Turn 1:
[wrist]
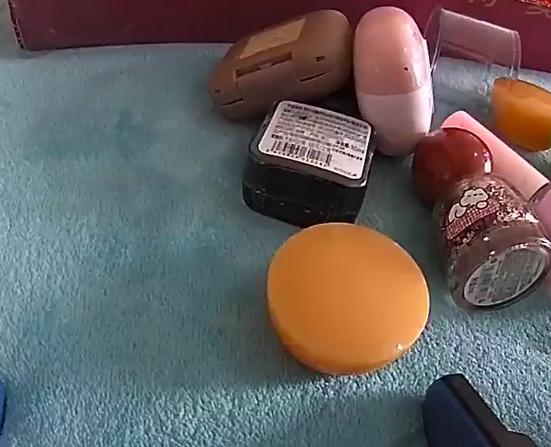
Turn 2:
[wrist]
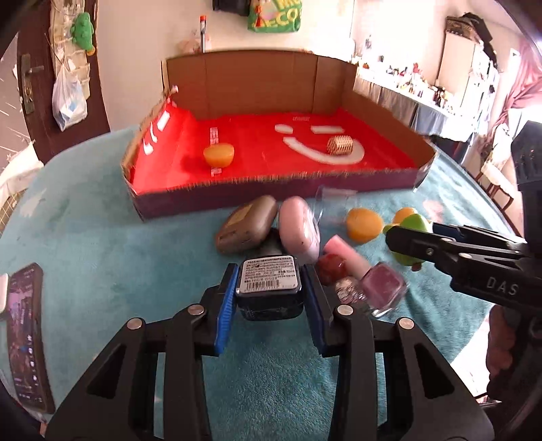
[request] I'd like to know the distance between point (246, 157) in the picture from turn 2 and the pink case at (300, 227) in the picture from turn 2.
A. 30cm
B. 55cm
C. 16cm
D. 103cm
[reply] C
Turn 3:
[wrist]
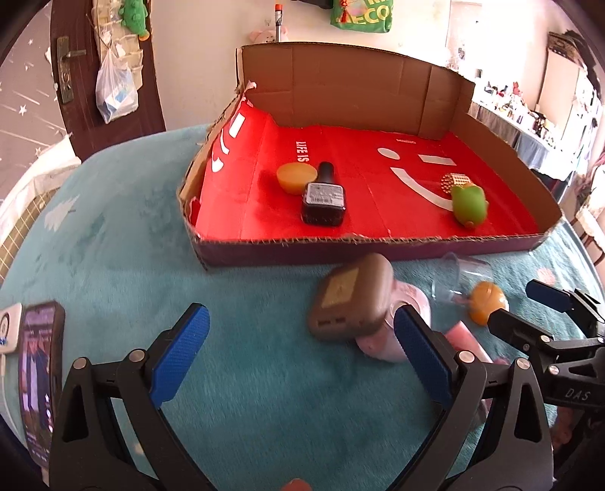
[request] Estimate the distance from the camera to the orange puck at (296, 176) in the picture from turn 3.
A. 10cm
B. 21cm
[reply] B
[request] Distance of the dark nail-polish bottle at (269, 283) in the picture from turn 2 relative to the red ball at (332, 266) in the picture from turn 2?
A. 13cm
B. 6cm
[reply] B
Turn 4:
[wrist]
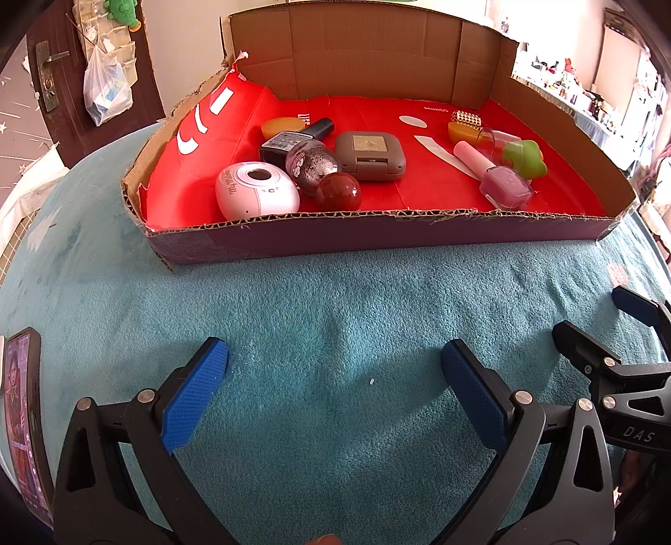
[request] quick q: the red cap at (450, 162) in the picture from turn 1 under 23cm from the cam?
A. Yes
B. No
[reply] A
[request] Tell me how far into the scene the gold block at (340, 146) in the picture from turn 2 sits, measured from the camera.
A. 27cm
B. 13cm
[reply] A
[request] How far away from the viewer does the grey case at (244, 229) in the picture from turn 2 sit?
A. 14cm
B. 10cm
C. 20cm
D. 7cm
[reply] A
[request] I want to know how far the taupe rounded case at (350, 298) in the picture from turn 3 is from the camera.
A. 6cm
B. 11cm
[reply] B
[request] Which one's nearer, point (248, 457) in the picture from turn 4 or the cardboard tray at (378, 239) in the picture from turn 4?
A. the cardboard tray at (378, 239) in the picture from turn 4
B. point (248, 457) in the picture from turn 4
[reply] B
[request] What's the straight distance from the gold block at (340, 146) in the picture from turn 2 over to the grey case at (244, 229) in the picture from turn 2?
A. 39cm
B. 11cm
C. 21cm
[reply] C
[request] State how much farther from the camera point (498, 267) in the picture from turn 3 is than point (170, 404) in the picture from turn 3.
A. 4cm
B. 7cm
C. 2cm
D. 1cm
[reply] B
